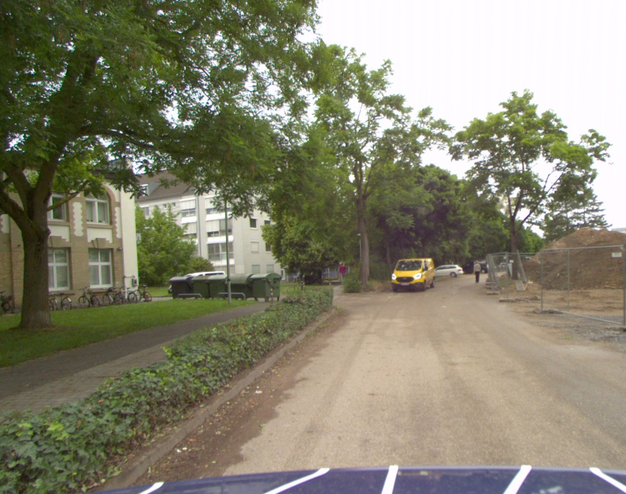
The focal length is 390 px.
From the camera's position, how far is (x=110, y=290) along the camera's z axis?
24516 millimetres

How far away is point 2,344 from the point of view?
9.99 m

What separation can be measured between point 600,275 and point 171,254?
3731 cm

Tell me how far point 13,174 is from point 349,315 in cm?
1053

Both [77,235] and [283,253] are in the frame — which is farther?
[283,253]

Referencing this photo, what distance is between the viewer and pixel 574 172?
682 inches

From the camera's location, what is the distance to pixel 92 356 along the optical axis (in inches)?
333

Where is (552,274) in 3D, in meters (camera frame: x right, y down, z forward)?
(14.97, 1.68, 21.99)

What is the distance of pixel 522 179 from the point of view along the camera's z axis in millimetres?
19326

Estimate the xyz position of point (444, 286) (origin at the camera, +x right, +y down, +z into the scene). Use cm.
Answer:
(934, 273, 2615)

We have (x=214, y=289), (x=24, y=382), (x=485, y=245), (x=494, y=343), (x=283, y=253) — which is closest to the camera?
(x=24, y=382)

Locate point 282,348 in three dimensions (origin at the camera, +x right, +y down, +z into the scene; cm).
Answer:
(-51, 195, 768)

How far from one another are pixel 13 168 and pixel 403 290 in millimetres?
21398

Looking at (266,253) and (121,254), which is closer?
(121,254)

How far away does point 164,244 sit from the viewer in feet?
135

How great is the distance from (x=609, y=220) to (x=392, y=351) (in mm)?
83278

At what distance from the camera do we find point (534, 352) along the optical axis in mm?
6612

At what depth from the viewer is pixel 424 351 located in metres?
7.45

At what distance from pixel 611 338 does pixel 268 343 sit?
7266 mm

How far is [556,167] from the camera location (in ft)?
58.7

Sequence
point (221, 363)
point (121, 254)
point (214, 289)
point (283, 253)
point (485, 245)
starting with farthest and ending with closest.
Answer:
point (485, 245), point (283, 253), point (121, 254), point (214, 289), point (221, 363)

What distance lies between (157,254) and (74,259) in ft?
60.3

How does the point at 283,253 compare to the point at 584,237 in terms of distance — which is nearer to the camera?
the point at 584,237
